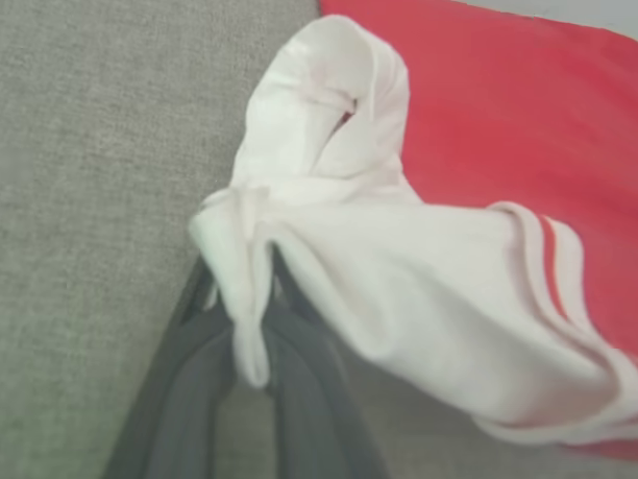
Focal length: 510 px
What's the distance from my viewpoint to the point at (x=59, y=320)? Its depth is about 4.3 inches.
Of the two, the point at (x=168, y=176) and the point at (x=26, y=232), which is closest to the camera? The point at (x=26, y=232), I think.
what's the gap in depth from the point at (x=558, y=458) to the point at (x=189, y=12) By about 1.9 inches.
Tell me how far into the scene the point at (x=150, y=274) sits, measured from the camera. I'd estimate 4.9 inches.
Distance of the point at (x=82, y=252) from the lens? It's 4.7 inches away.
